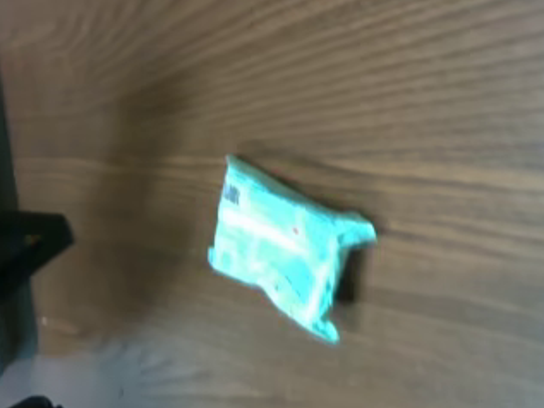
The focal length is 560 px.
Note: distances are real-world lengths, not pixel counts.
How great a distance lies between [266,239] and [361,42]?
12.7cm

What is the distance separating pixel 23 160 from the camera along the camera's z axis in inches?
23.69

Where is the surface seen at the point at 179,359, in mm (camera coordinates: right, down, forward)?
(-73, 126, 462)

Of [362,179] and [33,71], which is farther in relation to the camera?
[33,71]

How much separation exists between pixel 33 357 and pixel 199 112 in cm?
40.0

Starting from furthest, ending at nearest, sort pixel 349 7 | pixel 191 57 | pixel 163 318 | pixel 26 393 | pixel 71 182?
pixel 26 393
pixel 71 182
pixel 163 318
pixel 191 57
pixel 349 7

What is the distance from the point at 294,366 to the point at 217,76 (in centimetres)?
20.2

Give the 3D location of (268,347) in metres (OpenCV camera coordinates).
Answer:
(-0.001, 0.099, 0.387)

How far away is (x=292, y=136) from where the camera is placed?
1.142 feet

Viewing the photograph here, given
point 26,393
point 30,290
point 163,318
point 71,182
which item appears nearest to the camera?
point 163,318

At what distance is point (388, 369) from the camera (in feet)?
1.04

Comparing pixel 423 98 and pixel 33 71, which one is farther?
pixel 33 71

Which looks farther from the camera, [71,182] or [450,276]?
[71,182]

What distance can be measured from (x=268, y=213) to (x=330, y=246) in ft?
0.15

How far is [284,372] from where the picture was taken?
1.243 feet

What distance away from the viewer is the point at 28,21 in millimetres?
558

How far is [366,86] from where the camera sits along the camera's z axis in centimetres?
30.6

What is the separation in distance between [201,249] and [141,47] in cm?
16.0

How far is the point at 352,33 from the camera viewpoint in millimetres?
309

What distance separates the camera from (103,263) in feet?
1.71

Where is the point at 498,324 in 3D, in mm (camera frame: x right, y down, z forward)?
(114, 61, 266)

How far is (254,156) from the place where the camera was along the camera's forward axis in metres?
0.37

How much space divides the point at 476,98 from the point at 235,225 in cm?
16.8
